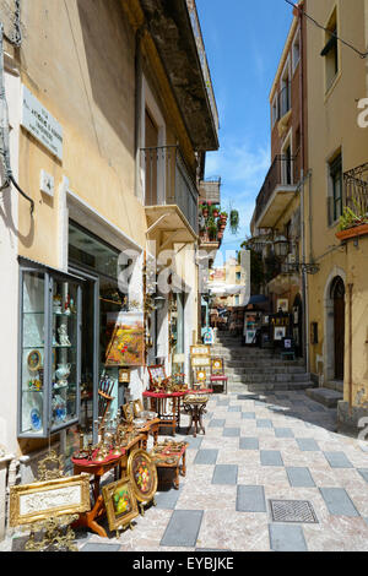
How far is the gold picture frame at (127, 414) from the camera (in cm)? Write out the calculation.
Endpoints: (126, 402), (129, 423)
True span ≈ 29.8 cm
Span in the image = √((129 − 126)² + (423 − 402)²) = 21 px
Focal length ≈ 430 px
Distance from the camera = focal length × true span ÷ span in the image = 430 × 29.8 ÷ 21 = 610.2 cm
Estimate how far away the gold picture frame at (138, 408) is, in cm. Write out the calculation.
Endpoints: (137, 398), (139, 418)
True span ≈ 28.7 cm
Span in the image = √((139 − 137)² + (418 − 398)²) = 20 px
Distance from the camera = focal length × true span ÷ span in the image = 430 × 28.7 ÷ 20 = 617.0 cm
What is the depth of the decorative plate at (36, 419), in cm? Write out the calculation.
Endpoints: (35, 408), (36, 431)
True span ≈ 19.8 cm
Span in the image = √((36 − 35)² + (431 − 408)²) = 23 px
Distance from the camera = focal length × true span ÷ span in the image = 430 × 19.8 ÷ 23 = 370.2 cm
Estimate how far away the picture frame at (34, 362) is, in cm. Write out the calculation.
Endpoints: (34, 349), (34, 372)
True span ≈ 20.2 cm
Span in the image = 372 − 349 = 23 px
Distance from the camera = focal length × true span ÷ span in the image = 430 × 20.2 ÷ 23 = 377.7 cm
